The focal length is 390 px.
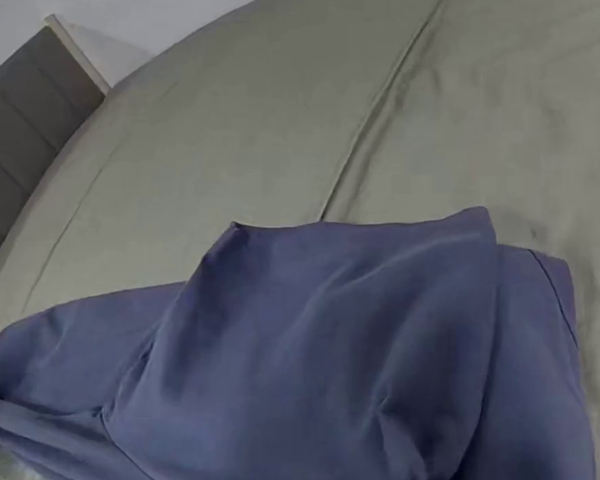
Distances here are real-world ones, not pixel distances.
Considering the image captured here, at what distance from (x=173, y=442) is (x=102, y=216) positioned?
1.207ft

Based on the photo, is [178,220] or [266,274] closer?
[266,274]

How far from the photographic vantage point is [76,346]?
0.944ft

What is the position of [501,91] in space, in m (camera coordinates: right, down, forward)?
(0.148, -0.125, 0.271)

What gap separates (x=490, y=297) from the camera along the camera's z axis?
0.489 feet

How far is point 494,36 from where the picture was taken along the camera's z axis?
0.336 metres

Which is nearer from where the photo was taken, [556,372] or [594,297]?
[556,372]

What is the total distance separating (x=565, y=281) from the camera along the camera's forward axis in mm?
149

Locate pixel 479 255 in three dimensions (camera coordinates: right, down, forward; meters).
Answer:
(0.081, 0.005, 0.166)

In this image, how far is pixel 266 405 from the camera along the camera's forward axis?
17.4 cm

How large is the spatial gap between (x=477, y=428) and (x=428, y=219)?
0.128 metres

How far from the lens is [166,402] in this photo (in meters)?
0.201

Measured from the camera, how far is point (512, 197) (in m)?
0.202

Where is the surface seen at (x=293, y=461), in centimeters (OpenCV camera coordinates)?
(-0.7, 9.6, 15.5)

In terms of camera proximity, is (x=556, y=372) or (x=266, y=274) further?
(x=266, y=274)

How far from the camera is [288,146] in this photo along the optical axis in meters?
0.343

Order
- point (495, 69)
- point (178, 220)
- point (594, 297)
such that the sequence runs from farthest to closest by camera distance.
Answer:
1. point (178, 220)
2. point (495, 69)
3. point (594, 297)

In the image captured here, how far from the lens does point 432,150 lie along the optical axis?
25.7 centimetres

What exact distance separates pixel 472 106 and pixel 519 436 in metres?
0.242

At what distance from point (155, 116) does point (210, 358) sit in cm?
54.5

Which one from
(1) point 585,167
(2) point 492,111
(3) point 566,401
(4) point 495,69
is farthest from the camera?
(4) point 495,69

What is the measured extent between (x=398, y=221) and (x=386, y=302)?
0.070 meters

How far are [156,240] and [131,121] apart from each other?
464mm
